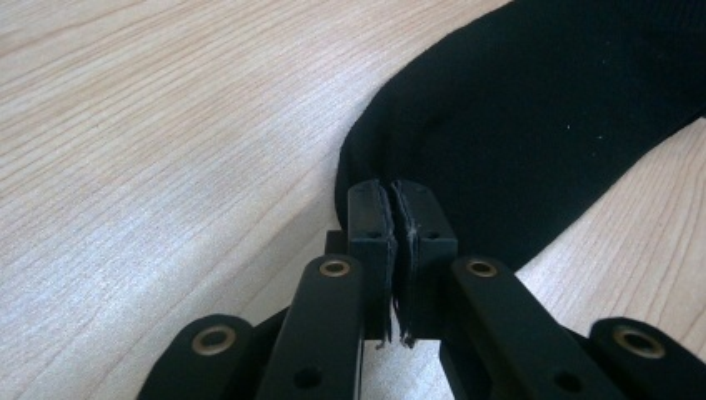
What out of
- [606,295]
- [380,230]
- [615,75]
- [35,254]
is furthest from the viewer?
[615,75]

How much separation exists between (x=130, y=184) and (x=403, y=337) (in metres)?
0.092

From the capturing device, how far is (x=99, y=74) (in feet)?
0.394

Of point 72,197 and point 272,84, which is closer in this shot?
point 72,197

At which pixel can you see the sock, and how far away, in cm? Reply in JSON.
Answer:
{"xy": [531, 124], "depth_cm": 13.9}

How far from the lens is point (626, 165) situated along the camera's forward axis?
14.4 cm

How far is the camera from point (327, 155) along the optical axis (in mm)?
124

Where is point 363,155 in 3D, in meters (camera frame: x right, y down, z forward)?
(0.004, -0.013, 0.106)

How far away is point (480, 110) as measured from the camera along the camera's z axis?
127 millimetres

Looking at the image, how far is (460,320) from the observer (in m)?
0.069

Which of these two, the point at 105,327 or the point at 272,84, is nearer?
the point at 105,327

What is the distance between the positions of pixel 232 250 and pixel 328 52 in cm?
8.3

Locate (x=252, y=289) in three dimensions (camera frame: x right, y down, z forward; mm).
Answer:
(-29, 26, 105)

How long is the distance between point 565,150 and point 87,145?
0.167m

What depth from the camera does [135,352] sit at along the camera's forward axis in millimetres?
95

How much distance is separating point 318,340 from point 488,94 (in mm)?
112

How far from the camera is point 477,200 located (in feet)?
0.359

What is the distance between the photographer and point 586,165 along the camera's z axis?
5.45 inches
